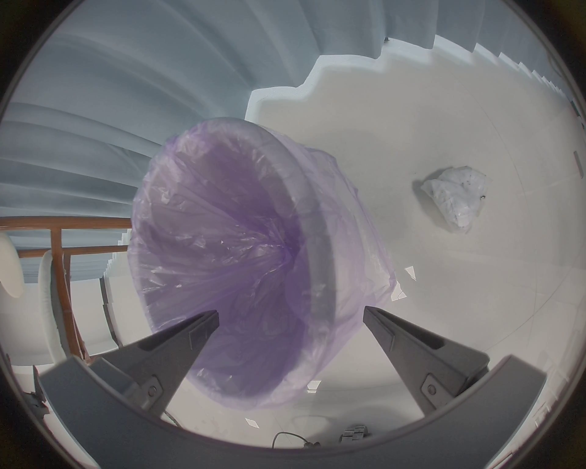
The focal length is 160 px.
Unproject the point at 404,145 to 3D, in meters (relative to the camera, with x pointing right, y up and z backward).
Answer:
(0.214, 0.167, -0.236)

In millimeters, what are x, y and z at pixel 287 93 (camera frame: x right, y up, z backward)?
(-11, 354, -319)

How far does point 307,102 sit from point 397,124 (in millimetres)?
207

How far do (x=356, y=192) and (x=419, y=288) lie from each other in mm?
208

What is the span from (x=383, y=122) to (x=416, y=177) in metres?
0.129

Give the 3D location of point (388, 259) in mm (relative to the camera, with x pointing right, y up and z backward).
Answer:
(170, -46, -250)

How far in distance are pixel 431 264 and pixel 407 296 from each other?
0.228 ft

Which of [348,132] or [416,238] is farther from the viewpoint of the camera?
[348,132]

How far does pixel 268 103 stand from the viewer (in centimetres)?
33.9

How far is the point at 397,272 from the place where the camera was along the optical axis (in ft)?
0.788

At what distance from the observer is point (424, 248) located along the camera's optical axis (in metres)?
0.222

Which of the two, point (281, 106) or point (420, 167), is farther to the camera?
point (281, 106)

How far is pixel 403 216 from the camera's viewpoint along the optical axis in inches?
9.57

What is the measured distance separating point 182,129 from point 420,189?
576 millimetres

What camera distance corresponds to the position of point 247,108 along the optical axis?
0.361 m

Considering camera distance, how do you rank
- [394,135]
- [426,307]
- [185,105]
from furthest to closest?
[185,105], [394,135], [426,307]

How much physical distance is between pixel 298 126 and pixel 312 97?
0.286ft

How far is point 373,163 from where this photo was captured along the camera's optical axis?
0.866 feet

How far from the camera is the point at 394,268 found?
9.58 inches

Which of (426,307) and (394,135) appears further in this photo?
(394,135)

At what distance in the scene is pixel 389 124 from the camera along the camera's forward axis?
24.4 cm

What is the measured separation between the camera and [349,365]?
25.7cm

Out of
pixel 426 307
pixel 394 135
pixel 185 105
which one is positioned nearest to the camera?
pixel 426 307
